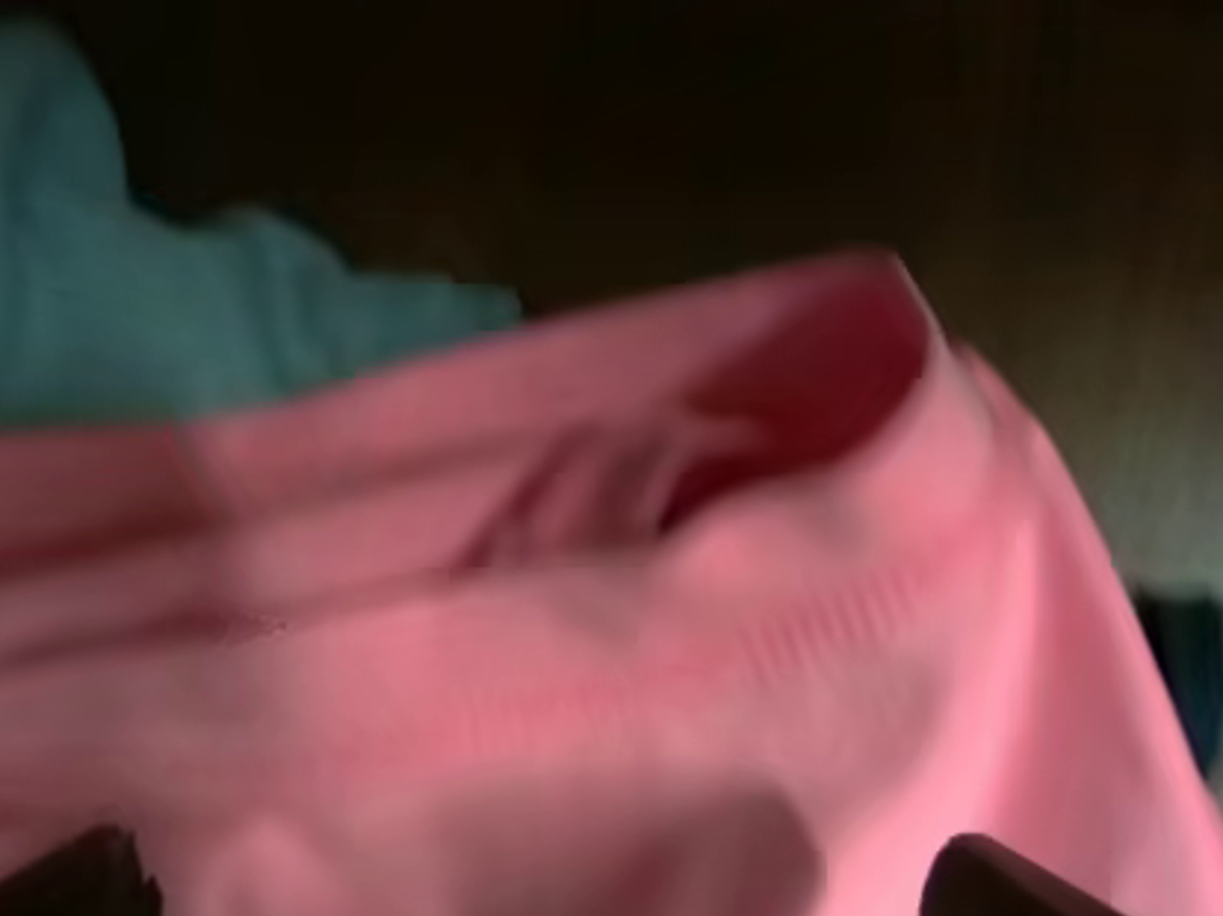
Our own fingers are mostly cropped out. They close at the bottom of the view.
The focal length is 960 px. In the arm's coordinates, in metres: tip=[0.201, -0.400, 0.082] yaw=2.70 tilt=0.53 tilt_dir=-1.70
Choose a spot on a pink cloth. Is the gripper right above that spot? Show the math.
Pink cloth: at (547, 651)
Going straight down, the gripper lands at: (584, 800)
Offset right in the picture ≈ -0.004 m
Offset up in the picture ≈ 0.020 m
Picture right, in the arm's axes = (cos(yaw), sin(yaw)) = (cos(2.70), sin(2.70)) = (-0.904, 0.427)
Picture up, in the arm's axes = (-sin(yaw), cos(yaw)) = (-0.427, -0.904)
Move = offset right × picture right + offset up × picture up = -0.004 × (-0.904, 0.427) + 0.020 × (-0.427, -0.904) = (-0.005, -0.020) m
New position = tip + move = (0.201, -0.400) + (-0.005, -0.020) = (0.196, -0.420) m
Distance to move = √((-0.005)² + (-0.020)²) = 0.021 m
Lined up (within 0.02 m)? 0.021 ≥ 0.02, so no
